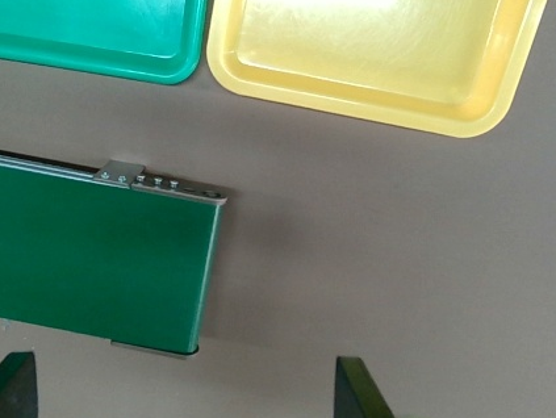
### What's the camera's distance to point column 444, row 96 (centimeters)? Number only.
47.2

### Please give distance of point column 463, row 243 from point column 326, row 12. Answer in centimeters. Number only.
25.9

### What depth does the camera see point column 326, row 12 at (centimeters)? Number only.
44.4

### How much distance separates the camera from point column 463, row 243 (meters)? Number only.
0.521

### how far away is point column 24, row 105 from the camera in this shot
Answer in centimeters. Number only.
46.1

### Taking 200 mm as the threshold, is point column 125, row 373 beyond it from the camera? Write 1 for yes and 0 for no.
1

